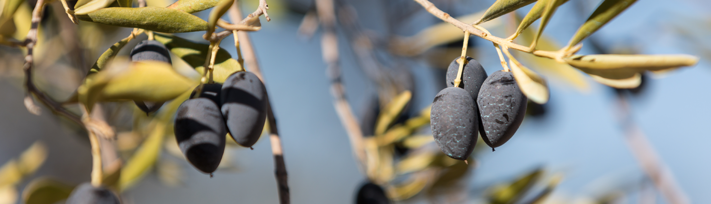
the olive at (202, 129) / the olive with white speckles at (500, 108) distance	8.2 centimetres
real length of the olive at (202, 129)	2.4 centimetres
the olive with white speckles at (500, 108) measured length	2.1 centimetres
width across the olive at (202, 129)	1.4 centimetres
